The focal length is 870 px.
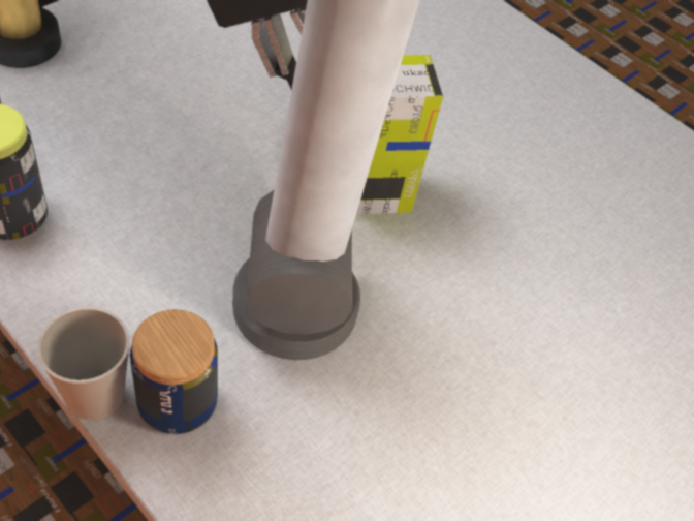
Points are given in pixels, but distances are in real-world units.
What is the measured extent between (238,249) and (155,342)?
9.74 inches

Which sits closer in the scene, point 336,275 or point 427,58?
point 336,275

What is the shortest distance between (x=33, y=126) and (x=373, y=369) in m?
0.552

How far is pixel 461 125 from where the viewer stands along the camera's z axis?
1219 mm

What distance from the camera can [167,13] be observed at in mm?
1293

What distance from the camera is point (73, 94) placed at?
1165 mm

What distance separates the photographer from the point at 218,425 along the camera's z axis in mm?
896

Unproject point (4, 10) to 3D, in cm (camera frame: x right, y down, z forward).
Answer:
(-45.1, -32.9, 113.1)

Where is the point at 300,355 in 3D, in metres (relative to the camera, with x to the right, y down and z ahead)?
(-0.051, 0.103, 0.943)

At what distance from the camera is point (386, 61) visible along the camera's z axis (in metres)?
0.673

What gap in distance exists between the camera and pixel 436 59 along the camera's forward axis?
4.271ft

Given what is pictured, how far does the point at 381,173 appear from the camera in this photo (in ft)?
3.409

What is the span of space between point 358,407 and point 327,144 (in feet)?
1.062

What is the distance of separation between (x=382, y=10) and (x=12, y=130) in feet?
1.570

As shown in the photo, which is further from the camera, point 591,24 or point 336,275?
point 591,24

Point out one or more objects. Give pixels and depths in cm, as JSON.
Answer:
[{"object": "box", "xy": [404, 139], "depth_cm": 99.8}, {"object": "cup", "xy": [87, 357], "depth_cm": 89.5}]

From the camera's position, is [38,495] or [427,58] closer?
[427,58]

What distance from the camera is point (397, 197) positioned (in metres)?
1.080
